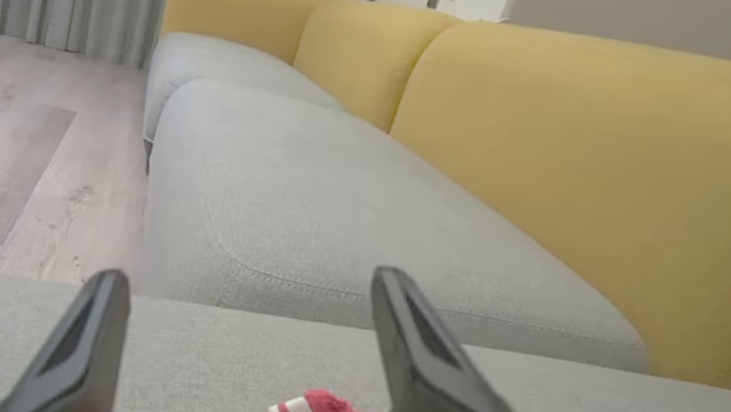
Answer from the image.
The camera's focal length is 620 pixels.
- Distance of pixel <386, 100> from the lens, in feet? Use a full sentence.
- Looking through the camera, pixel <386, 100> is about 6 ft away.
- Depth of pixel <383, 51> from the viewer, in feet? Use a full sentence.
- Along the camera's viewing axis, pixel <383, 51> is 6 ft out.
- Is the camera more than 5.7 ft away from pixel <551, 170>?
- no
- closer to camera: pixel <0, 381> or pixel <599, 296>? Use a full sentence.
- In the comparison between pixel <0, 381> and pixel <599, 296>, the closer to the camera is pixel <0, 381>.
